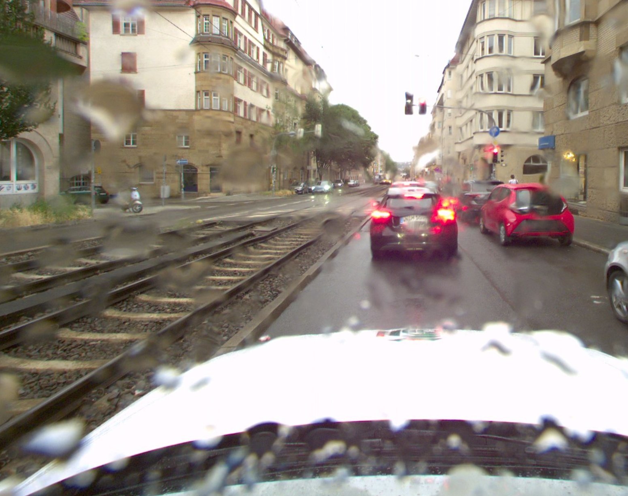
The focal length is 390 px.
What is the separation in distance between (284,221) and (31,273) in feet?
29.4

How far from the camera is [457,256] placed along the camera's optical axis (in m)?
7.55

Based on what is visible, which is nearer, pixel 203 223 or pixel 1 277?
pixel 1 277

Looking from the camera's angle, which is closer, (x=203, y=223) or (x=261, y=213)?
(x=203, y=223)

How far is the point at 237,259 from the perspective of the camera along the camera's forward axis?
9152 millimetres

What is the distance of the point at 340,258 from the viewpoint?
27.0 feet

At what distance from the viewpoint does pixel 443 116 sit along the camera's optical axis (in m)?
55.4

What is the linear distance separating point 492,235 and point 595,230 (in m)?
2.86

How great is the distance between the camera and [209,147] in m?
36.5

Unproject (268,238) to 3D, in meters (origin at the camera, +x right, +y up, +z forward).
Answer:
(-1.17, 0.29, 11.67)

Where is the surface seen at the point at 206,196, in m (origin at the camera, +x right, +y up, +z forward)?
(-9.02, 4.68, 37.45)

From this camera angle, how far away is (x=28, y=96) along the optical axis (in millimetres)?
13685

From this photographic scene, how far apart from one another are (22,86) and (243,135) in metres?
26.4

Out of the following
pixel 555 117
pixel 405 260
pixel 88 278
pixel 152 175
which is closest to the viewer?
pixel 88 278

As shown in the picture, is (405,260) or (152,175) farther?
(152,175)

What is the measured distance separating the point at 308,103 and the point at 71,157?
27.8 metres

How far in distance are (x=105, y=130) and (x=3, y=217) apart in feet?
90.4

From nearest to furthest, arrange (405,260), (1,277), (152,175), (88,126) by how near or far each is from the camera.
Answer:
(405,260)
(1,277)
(152,175)
(88,126)

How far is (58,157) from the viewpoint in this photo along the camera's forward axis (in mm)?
21188

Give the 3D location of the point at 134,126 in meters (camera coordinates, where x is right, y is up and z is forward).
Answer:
(-15.22, 10.74, 37.63)

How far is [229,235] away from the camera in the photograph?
12812 millimetres

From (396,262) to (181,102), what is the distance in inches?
1340

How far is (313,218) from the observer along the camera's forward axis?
17208 mm
